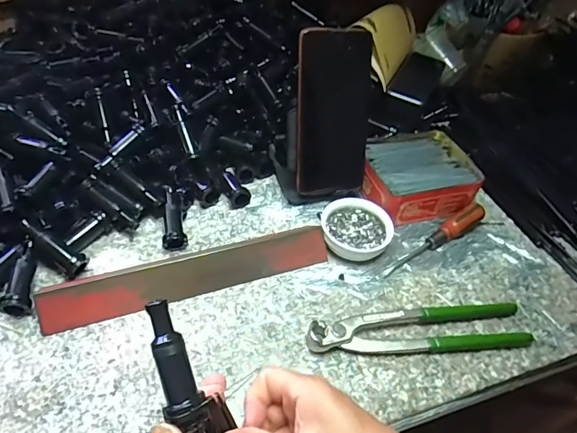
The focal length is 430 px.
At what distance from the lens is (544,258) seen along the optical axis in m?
0.472

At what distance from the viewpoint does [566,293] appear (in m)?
0.444

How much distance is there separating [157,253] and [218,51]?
285mm

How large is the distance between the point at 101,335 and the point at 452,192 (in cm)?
37.5

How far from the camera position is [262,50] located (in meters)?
0.588

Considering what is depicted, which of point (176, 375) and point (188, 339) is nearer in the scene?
point (176, 375)

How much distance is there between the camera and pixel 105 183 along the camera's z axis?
0.450 meters

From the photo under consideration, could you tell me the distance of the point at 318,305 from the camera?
0.405m

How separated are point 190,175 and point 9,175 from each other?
6.97 inches

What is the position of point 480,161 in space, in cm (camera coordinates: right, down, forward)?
(25.7, -7.4, 58.1)

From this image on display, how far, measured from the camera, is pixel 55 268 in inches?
16.00

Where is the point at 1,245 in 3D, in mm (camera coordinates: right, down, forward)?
(-267, 27, 404)

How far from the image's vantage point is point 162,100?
0.527 meters

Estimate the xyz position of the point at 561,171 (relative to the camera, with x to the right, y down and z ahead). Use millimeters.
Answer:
(336, -55, 534)

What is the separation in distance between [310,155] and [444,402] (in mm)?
272

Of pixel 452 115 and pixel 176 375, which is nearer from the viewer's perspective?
pixel 176 375

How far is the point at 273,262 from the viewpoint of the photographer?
0.428 metres

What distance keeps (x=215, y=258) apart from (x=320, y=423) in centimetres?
19.5

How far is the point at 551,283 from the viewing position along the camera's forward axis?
0.450 m

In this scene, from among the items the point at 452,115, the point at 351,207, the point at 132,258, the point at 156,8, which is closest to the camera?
the point at 132,258

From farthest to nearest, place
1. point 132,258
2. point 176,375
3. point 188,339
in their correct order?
point 132,258 > point 188,339 > point 176,375

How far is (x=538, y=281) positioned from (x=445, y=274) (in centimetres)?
9.9
